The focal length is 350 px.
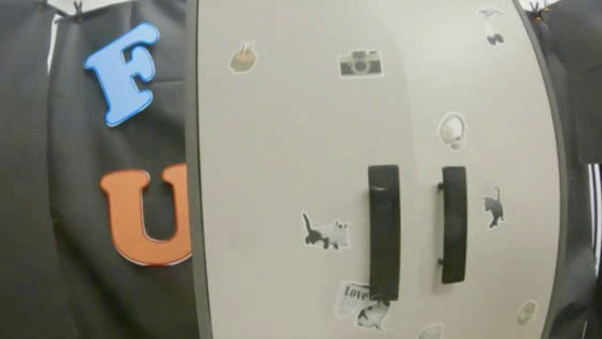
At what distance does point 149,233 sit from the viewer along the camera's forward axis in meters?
0.896

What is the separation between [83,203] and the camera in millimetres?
870

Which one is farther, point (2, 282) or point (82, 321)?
point (82, 321)

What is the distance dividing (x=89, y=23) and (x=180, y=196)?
75.5 cm

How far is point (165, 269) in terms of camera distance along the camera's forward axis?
2.887ft

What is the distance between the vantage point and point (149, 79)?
35.99 inches

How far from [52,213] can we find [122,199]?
24.1 centimetres

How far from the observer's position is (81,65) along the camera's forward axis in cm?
90.4

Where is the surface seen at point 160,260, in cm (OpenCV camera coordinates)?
(-39.2, 28.6, 88.2)

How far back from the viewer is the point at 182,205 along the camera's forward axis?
2.951ft

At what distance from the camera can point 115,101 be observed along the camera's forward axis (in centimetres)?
90.8

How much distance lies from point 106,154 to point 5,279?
508 mm

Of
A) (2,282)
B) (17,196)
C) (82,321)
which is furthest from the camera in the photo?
(82,321)

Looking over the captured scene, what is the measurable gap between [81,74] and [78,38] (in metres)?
0.159

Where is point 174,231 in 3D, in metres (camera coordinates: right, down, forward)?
(-0.349, 0.191, 0.899)

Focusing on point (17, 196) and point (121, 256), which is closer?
point (17, 196)

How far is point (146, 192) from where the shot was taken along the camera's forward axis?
90.7 centimetres

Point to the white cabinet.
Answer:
(299,174)
